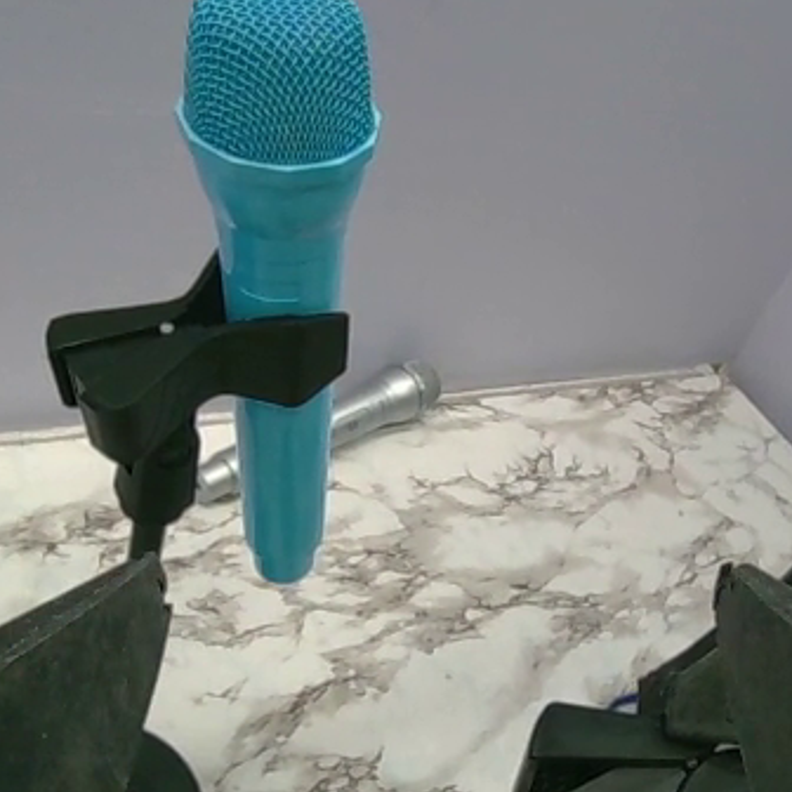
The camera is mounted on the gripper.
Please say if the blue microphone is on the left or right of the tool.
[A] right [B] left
[B]
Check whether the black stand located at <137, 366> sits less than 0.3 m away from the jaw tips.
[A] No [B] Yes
[B]
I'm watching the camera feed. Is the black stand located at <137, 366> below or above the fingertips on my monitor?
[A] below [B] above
[B]
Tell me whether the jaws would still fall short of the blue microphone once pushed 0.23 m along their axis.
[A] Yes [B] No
[B]
